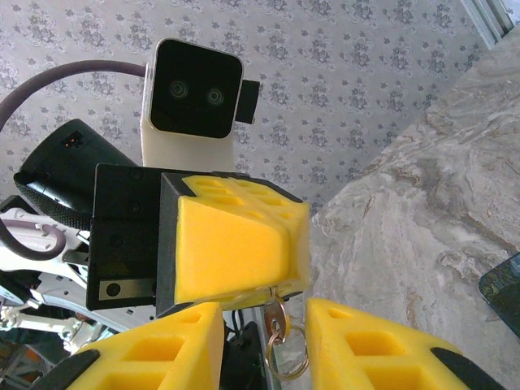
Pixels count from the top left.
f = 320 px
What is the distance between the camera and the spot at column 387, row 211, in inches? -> 20.3 in
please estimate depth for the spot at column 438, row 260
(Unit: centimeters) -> 38.6 cm
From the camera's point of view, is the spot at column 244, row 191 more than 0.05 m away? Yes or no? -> yes
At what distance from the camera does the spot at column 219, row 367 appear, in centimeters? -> 8.9 cm
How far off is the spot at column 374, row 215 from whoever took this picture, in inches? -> 21.1 in
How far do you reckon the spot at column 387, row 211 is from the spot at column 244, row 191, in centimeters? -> 44.6 cm
